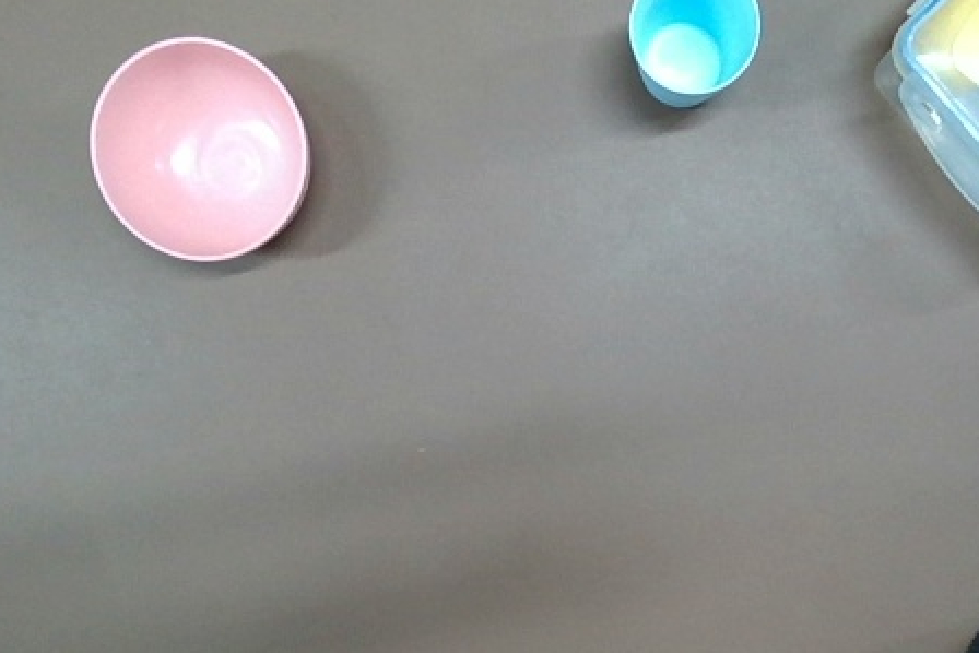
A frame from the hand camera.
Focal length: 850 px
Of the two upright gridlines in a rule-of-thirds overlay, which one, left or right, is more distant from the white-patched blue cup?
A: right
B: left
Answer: B
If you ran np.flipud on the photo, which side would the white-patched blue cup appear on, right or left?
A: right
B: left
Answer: A
